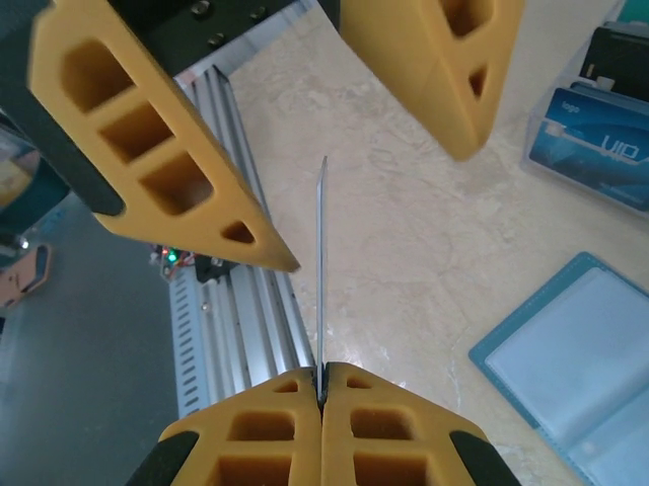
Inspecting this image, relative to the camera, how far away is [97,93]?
2.94 inches

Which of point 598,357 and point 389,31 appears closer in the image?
point 389,31

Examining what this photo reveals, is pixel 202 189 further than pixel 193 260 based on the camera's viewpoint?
No

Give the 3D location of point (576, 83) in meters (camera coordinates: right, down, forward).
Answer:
(0.172, -0.106, 0.267)

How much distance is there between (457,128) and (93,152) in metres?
0.076

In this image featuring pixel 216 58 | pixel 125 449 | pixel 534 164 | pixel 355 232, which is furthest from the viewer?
pixel 216 58

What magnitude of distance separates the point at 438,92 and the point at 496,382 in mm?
227

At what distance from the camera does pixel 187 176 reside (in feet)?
0.267

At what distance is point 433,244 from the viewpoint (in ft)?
1.078

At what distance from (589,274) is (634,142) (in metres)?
0.086

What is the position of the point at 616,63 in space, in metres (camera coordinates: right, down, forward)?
(0.190, -0.115, 0.256)

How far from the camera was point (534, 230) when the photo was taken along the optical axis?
0.291 meters

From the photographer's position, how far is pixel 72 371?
0.514 metres

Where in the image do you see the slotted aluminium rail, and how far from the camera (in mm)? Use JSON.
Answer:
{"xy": [238, 324], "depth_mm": 404}

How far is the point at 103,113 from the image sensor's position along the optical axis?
0.070 metres

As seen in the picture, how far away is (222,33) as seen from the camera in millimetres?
123

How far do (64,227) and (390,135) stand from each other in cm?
61.7

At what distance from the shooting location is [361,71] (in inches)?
18.56

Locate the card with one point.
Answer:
[322,274]

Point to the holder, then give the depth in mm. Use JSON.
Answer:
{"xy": [583, 370], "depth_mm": 235}
